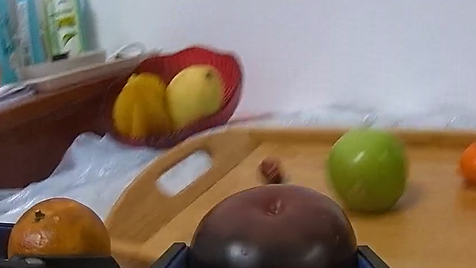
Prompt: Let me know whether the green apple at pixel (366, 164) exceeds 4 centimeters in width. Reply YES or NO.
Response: YES.

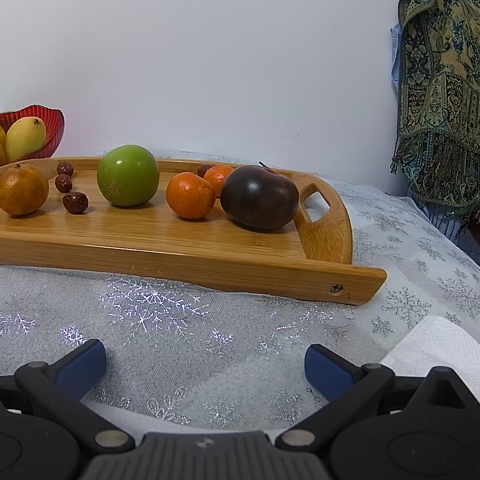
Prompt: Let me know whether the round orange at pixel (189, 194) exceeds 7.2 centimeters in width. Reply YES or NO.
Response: NO.

